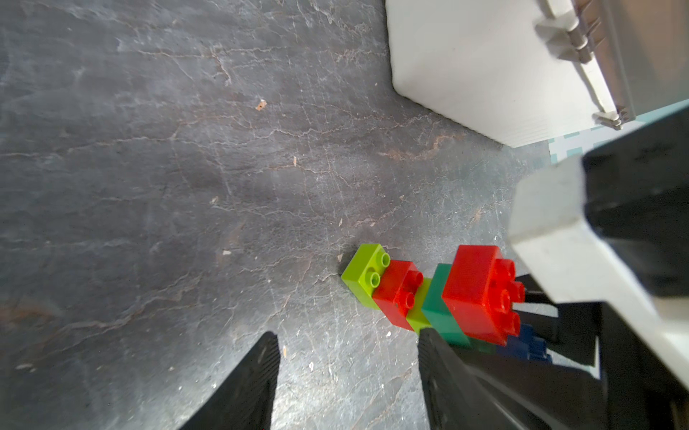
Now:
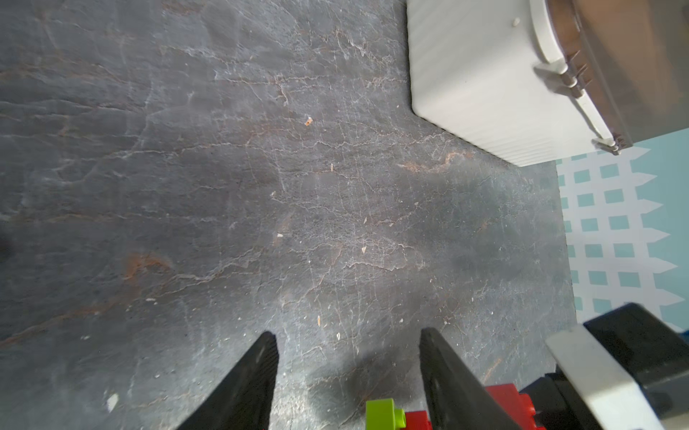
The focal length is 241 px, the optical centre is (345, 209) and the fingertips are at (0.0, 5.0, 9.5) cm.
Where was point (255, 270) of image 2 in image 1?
[192, 301]
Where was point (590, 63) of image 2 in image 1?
[603, 19]
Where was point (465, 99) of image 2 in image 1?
[455, 70]
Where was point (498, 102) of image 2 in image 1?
[492, 73]
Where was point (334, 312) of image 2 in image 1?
[305, 338]
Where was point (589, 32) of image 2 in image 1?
out of view
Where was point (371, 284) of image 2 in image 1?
[351, 297]
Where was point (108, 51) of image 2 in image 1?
out of view
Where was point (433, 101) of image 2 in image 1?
[417, 76]
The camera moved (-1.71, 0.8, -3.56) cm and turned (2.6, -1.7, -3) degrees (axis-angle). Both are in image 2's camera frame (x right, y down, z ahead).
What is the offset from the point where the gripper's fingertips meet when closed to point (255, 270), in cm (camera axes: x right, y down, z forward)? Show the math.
Match in image 1: (192, 301)
Lens distortion: small
Corrected for the turn = (192, 301) rotated by (-2.6, 1.7, 3) degrees = (194, 304)
Parallax in x = 194 - 255 = -61 px
Pixels from centre = 194 - 345 = -151 px
Depth = (focal length · move right - pixels from centre · move ahead) / parallax = (241 · (-1.71) - (-151) · (-3.56)) / (-61) = (-412.11 - 537.56) / (-61) = -949.67 / (-61) = 15.6 cm
Right of the camera ≈ -5.9 cm
Down from the camera ≈ 3.7 cm
Offset = (right, down, depth) - fingertips = (-5.9, 3.7, 15.6) - (0.0, 5.0, 9.5) = (-5.9, -1.3, 6.1) cm
Would closing now pinch that exact spot? no
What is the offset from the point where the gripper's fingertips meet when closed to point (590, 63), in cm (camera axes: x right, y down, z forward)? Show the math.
Match in image 1: (603, 19)
Lens distortion: small
Corrected for the turn = (603, 19) rotated by (-2.6, 1.7, 3) degrees = (619, 44)
Parallax in x = 619 - 590 = 29 px
Pixels from centre = 619 - 345 = 274 px
Depth = (focal length · move right - pixels from centre · move ahead) / parallax = (241 · (-1.71) - 274 · (-3.56)) / 29 = (-412.11 - (-975.44)) / 29 = 563.33 / 29 = 19.4 cm
Right of the camera ≈ 19.8 cm
Down from the camera ≈ -11.1 cm
Offset = (right, down, depth) - fingertips = (19.8, -11.1, 19.4) - (0.0, 5.0, 9.5) = (19.8, -16.1, 9.9) cm
Would closing now pinch that exact spot? no
